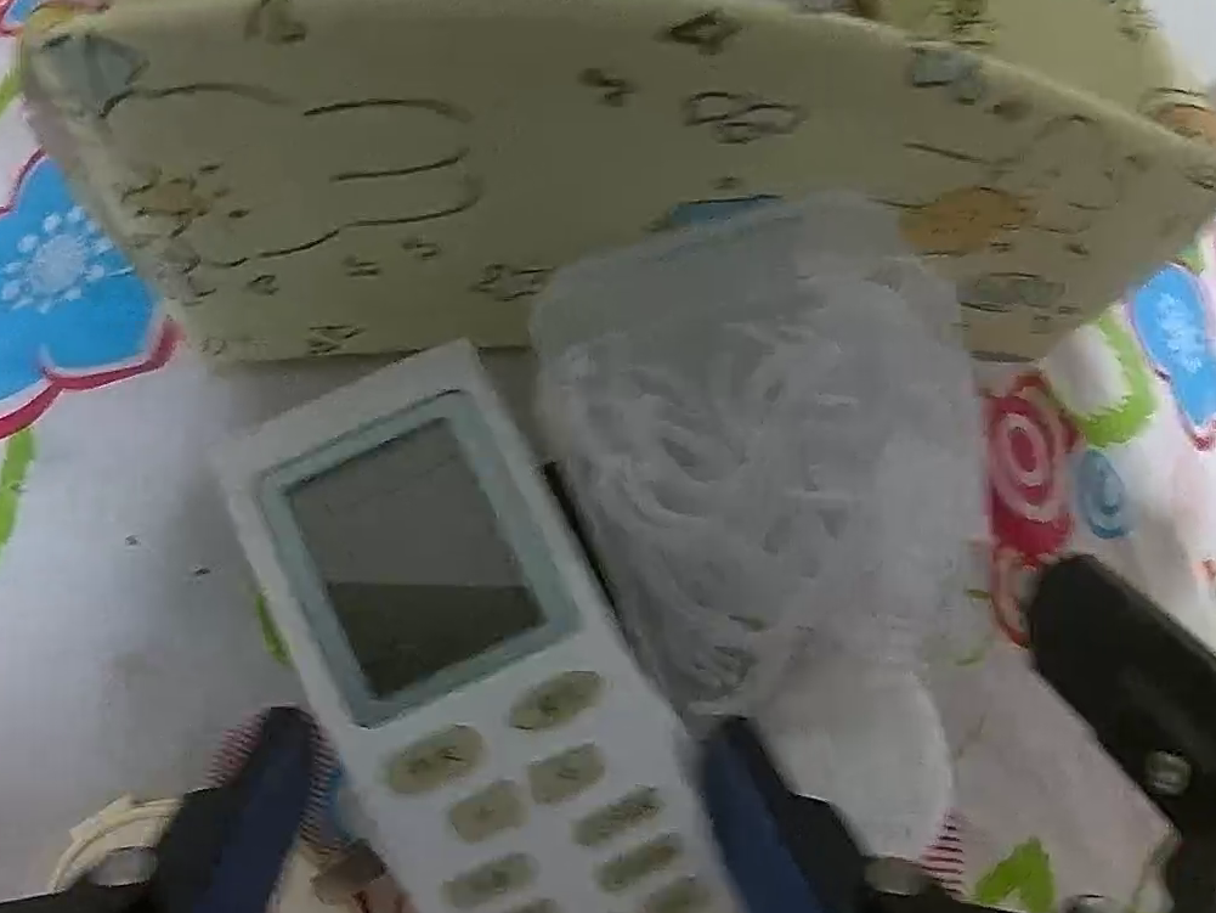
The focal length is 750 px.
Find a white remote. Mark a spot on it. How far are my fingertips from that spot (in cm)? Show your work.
Where the fingertips would meet: at (500, 722), depth ≈ 13.1 cm
White remote: at (510, 751), depth ≈ 10.2 cm
Ahead = object depth − fingertip depth = 10.2 − 13.1 = -2.9 cm
Right of the fingertips ≈ 0.2 cm
Down from the fingertips ≈ -0.3 cm
Straight-line distance = √(ahead² + right² + down²) = √((-2.9)² + 0.2² + (-0.3)²) = 2.9 cm
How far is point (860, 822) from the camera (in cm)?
12.7
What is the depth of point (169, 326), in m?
0.154
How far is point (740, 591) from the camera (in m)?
0.118
